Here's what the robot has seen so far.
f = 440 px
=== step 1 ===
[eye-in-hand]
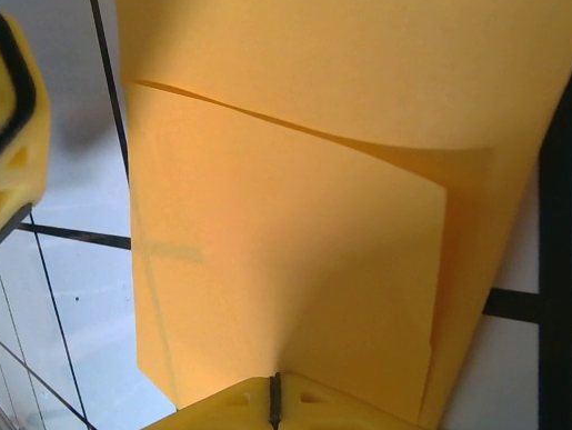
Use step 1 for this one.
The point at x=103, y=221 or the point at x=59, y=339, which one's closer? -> the point at x=103, y=221
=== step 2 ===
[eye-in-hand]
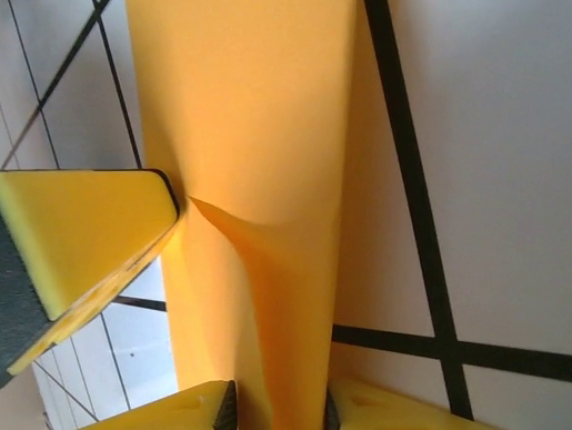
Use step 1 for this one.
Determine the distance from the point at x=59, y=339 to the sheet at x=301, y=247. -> 0.18 m
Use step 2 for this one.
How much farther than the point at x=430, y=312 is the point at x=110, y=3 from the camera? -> 0.06 m
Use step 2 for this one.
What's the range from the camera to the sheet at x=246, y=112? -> 0.09 m
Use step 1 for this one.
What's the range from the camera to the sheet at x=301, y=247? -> 0.08 m
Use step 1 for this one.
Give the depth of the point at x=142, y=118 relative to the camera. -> 0.11 m
